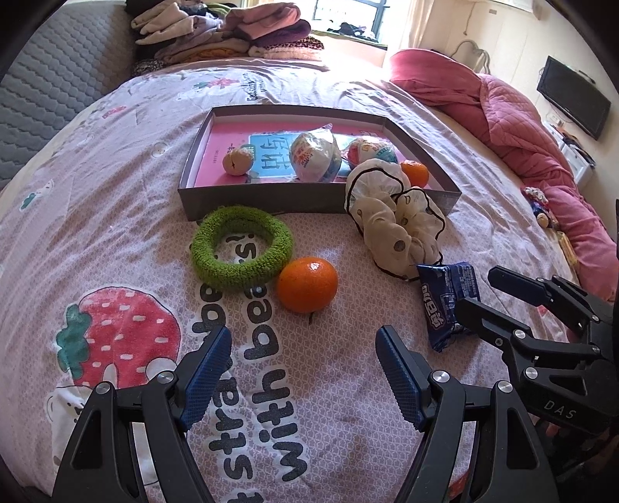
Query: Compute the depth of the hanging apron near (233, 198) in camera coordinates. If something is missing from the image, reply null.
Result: null
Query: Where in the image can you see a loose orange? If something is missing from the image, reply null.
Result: (308, 284)
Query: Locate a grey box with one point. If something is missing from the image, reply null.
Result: (321, 201)
